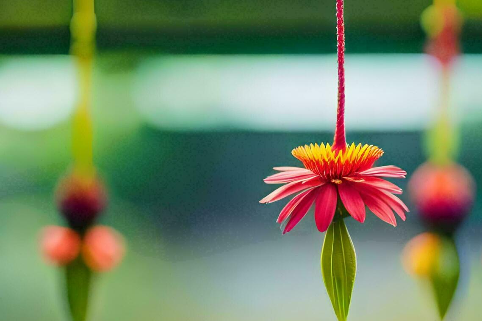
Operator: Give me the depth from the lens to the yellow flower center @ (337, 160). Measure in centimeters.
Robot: About 29 cm.
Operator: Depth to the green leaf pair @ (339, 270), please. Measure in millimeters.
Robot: About 286 mm.
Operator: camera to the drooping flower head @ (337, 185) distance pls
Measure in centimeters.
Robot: About 29 cm.
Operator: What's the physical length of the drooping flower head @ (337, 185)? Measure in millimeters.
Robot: About 60 mm.
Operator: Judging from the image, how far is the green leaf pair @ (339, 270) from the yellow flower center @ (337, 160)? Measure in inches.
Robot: About 2 in.
